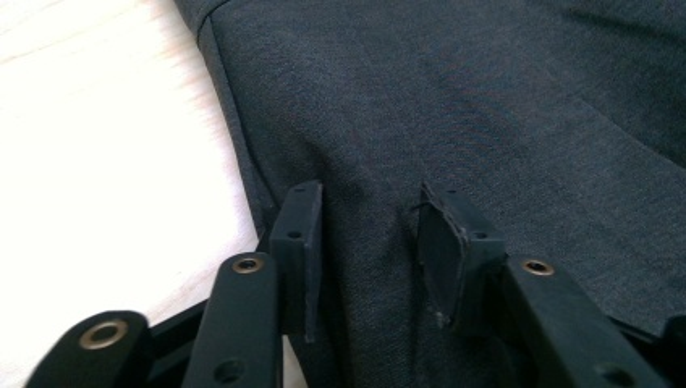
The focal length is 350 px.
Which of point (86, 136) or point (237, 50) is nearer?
point (86, 136)

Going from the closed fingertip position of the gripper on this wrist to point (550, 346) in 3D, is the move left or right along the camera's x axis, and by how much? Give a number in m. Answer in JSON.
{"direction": "right", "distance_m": 0.020}

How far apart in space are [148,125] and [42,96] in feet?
0.136

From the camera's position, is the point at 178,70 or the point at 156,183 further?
the point at 178,70

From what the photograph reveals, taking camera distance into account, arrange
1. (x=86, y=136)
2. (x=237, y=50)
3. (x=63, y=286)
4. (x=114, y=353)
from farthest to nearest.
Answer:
(x=237, y=50) > (x=86, y=136) > (x=63, y=286) > (x=114, y=353)

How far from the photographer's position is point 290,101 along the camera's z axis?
0.455 feet

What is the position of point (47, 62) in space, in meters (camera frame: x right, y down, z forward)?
(-0.116, -0.052, 0.137)

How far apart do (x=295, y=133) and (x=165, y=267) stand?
0.064 meters

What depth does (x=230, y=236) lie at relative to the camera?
0.371 feet

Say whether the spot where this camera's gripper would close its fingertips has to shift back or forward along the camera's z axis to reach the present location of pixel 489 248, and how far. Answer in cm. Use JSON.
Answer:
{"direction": "back", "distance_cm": 3.8}

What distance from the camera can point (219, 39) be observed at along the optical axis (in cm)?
14.6

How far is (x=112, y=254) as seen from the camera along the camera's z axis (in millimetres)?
106

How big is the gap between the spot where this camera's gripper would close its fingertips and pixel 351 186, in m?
0.017

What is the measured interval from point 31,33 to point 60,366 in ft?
0.516

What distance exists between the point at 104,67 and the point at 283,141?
80mm

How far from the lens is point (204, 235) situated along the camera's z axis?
11.2 centimetres

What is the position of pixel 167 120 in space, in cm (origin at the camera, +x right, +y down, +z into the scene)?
(-6.5, -2.7, 13.1)

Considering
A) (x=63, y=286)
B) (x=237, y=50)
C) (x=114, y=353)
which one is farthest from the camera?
(x=237, y=50)

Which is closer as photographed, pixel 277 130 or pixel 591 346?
pixel 591 346

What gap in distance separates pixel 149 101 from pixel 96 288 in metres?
0.071

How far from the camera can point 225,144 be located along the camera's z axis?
0.127 meters

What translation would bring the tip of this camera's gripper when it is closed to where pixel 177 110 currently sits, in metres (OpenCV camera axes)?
(-0.073, -0.038, 0.021)

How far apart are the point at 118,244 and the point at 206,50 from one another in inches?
3.23

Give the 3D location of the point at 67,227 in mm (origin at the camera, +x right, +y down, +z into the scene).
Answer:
(-86, 11, 109)

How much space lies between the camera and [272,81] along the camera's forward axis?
14.4 cm

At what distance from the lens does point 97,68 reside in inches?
5.45

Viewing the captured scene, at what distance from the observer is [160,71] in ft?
0.463
